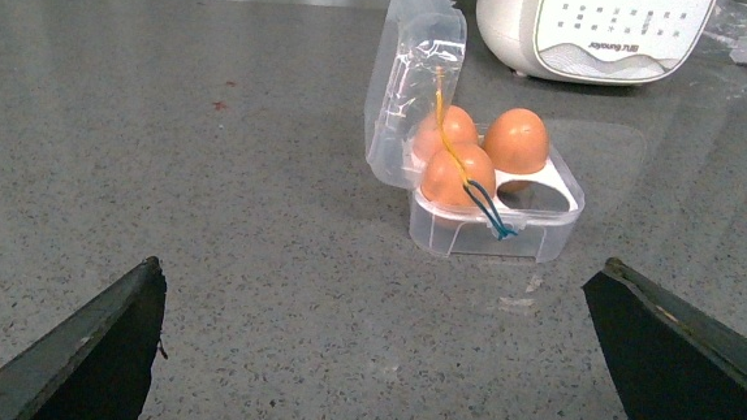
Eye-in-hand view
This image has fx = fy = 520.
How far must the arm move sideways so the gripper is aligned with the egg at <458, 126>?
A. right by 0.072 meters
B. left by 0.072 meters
A.

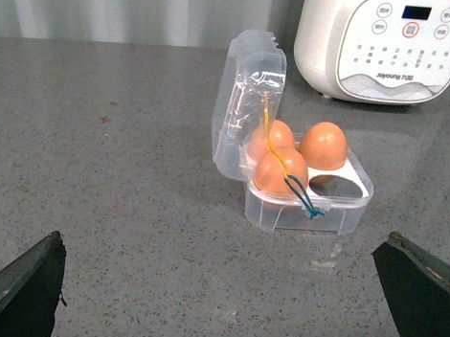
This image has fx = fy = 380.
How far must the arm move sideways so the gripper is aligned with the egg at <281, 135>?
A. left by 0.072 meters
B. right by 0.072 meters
B.

